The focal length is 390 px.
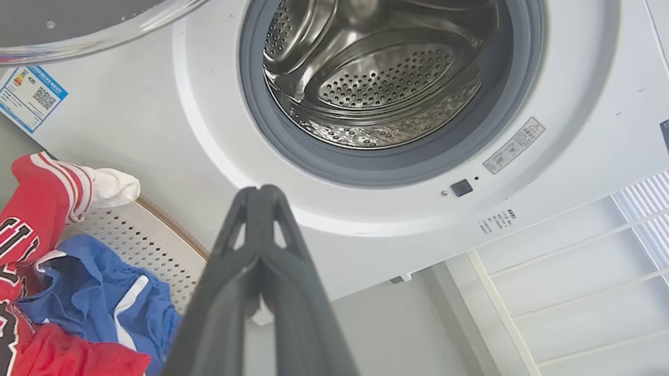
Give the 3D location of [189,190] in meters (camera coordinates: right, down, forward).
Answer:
(-0.218, 0.005, 0.555)

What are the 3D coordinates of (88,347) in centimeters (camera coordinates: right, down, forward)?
(-23.4, 15.3, 34.0)

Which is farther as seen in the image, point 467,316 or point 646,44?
point 467,316

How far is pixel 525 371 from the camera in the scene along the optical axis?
1909 mm

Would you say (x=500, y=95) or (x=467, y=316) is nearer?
(x=500, y=95)

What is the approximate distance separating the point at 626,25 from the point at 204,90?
1.551 feet

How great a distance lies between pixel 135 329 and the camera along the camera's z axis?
1.583 ft

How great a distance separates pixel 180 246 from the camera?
0.541 metres

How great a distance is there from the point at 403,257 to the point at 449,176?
15.0 cm

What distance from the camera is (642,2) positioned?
410 millimetres

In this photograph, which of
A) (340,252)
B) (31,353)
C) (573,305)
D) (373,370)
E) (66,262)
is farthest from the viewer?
(573,305)

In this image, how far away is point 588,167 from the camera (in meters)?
0.521

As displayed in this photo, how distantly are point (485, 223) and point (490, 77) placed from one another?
20.5 cm

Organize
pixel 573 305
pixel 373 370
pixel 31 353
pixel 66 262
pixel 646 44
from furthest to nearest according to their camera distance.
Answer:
pixel 573 305 → pixel 373 370 → pixel 646 44 → pixel 66 262 → pixel 31 353

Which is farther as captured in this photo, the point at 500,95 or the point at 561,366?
the point at 561,366

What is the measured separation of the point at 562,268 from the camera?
1.858m

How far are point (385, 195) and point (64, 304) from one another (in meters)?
0.432

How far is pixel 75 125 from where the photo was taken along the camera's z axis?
0.492 meters

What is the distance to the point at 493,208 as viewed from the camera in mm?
564

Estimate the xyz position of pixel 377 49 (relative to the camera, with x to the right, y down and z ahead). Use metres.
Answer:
(0.088, -0.290, 0.816)

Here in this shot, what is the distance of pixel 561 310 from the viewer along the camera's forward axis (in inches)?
72.75

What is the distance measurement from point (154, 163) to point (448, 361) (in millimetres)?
1494

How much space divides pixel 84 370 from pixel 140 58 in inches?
13.48
